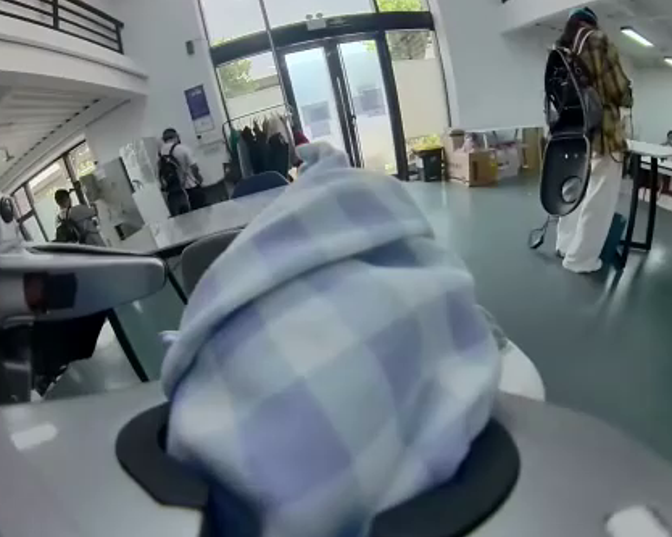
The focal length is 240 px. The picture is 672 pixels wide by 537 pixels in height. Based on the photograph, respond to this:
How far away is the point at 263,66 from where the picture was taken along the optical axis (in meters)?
2.650

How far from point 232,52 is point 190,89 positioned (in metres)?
0.804

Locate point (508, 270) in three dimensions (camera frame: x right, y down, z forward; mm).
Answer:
(1080, 27, 1368)

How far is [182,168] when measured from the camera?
90.97 inches

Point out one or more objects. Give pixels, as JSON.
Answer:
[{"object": "cloth", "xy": [327, 355]}]

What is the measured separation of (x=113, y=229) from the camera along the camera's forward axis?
2.738 meters

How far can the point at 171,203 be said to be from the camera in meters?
2.390

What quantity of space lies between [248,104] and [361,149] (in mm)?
1805

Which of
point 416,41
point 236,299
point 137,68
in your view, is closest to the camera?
point 236,299

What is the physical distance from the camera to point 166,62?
2155 millimetres

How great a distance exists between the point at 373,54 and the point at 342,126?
121.9cm

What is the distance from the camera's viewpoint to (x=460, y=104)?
298.8 cm

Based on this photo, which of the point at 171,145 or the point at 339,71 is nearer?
the point at 171,145

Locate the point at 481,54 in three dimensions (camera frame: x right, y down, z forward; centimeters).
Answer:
(230.0, -318.7, 260.7)

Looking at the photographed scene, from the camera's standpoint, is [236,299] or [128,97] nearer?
[236,299]

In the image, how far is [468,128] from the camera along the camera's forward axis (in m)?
3.166

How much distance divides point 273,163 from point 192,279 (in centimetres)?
245.8

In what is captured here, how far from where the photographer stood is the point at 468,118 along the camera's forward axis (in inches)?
121.90
